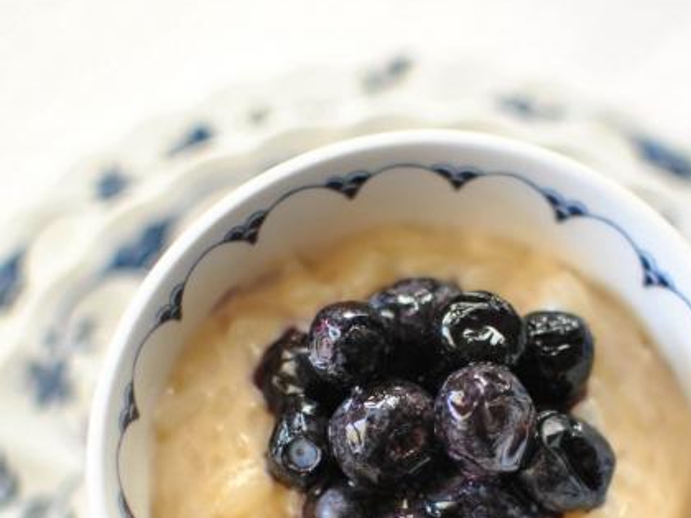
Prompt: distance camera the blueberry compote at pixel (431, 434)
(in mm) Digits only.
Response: 258

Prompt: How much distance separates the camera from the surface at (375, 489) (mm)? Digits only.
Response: 259

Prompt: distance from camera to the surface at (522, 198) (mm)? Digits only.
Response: 277

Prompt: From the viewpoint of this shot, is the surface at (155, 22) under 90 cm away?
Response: Yep

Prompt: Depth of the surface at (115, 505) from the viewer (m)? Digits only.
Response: 0.261

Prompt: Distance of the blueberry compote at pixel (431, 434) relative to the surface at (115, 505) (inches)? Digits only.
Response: 1.7

